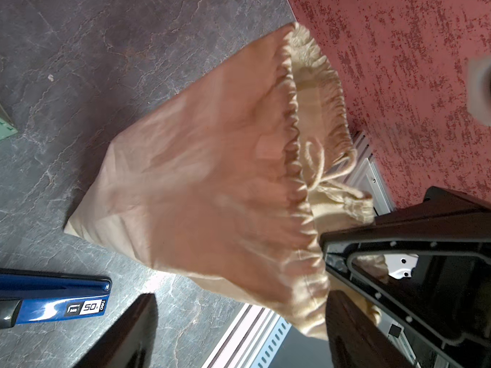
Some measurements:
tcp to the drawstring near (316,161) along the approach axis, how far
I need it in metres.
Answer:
Moving straight along its axis, the tool tip reaches the level of the drawstring near (316,161) after 0.045 m.
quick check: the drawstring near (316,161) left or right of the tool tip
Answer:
Relative to the gripper, the drawstring near (316,161) is on the right.
